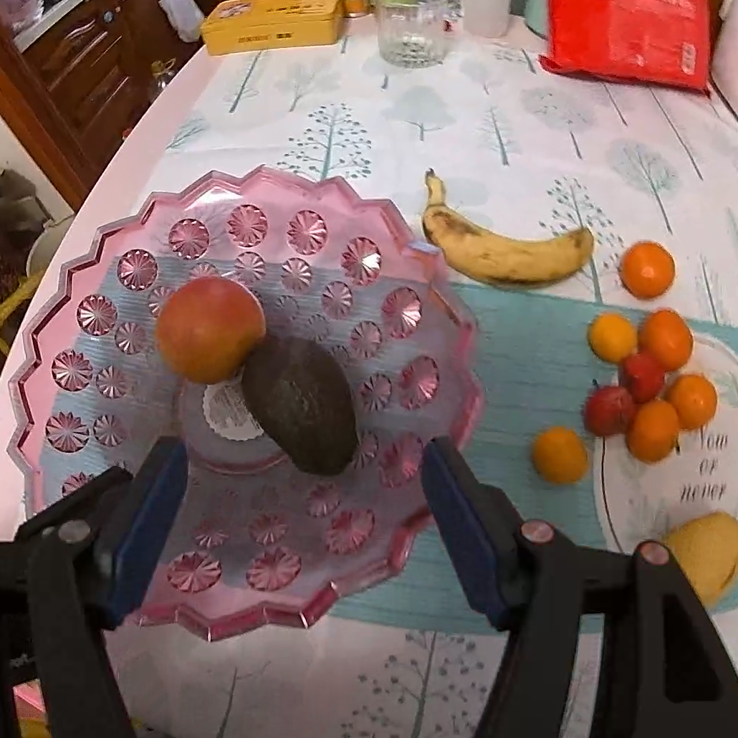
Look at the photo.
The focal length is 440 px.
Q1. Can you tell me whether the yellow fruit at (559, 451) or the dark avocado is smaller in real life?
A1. The yellow fruit.

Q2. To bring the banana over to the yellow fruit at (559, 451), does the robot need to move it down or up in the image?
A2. Down.

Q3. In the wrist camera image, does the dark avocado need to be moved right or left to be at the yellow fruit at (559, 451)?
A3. Right.

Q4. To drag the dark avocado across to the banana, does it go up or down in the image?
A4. Up.

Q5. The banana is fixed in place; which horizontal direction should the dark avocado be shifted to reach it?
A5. Right.

